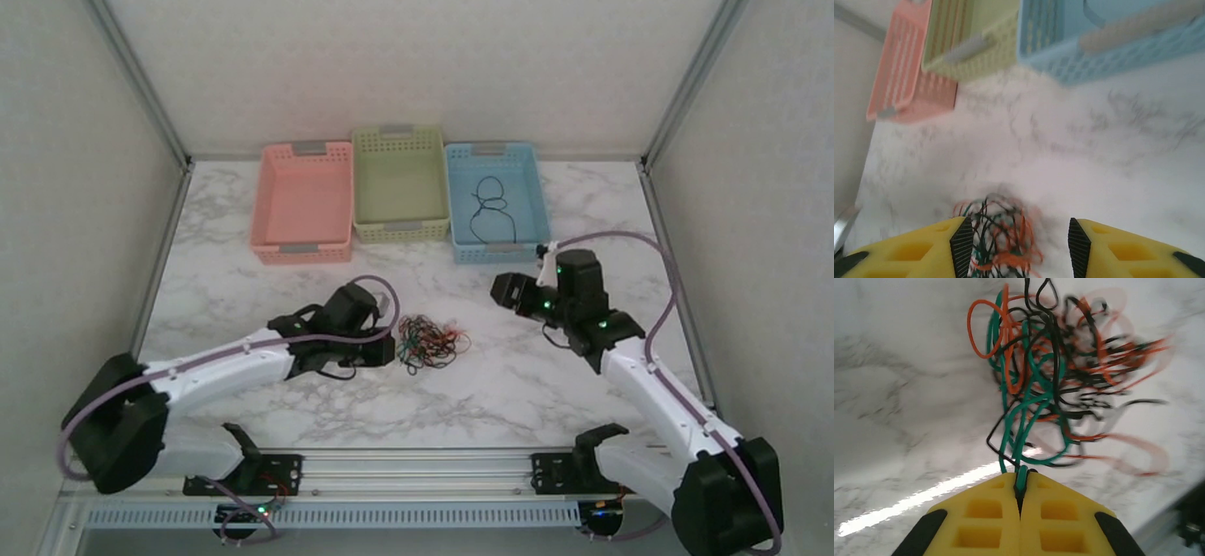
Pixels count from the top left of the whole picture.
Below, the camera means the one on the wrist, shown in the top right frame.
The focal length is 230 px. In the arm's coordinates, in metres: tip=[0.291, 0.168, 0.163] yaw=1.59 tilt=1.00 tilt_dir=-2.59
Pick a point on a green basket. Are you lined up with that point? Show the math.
Green basket: at (973, 39)
Going straight down, the gripper lands at: (1126, 226)
Gap right in the image ≈ -0.122 m
Gap up in the image ≈ 0.215 m
Image right, in the arm's axes = (cos(yaw), sin(yaw)) = (cos(1.59), sin(1.59)) = (-0.019, 1.000)
Image up, in the arm's axes = (-sin(yaw), cos(yaw)) = (-1.000, -0.019)
Move = gap right × image right + gap up × image up = -0.122 × (-0.019, 1.000) + 0.215 × (-1.000, -0.019) = (-0.213, -0.126) m
New position = tip + move = (0.291, 0.168) + (-0.213, -0.126) = (0.078, 0.042) m
Length of the move = √((-0.213)² + (-0.126)²) = 0.247 m
Lined up (within 0.02 m)? 0.247 ≥ 0.02, so no
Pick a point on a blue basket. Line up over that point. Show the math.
Blue basket: at (1112, 39)
Going straight down, the gripper lands at: (1126, 226)
Gap right in the image ≈ 0.032 m, after correcting for the viewing angle (in raw pixels, the point is left of the landing spot)
Gap up in the image ≈ 0.132 m
Image right, in the arm's axes = (cos(yaw), sin(yaw)) = (cos(1.59), sin(1.59)) = (-0.019, 1.000)
Image up, in the arm's axes = (-sin(yaw), cos(yaw)) = (-1.000, -0.019)
Move = gap right × image right + gap up × image up = 0.032 × (-0.019, 1.000) + 0.132 × (-1.000, -0.019) = (-0.133, 0.029) m
New position = tip + move = (0.291, 0.168) + (-0.133, 0.029) = (0.158, 0.197) m
Length of the move = √((-0.133)² + 0.029²) = 0.136 m
Already lined up (within 0.02 m)? 0.136 ≥ 0.02, so no
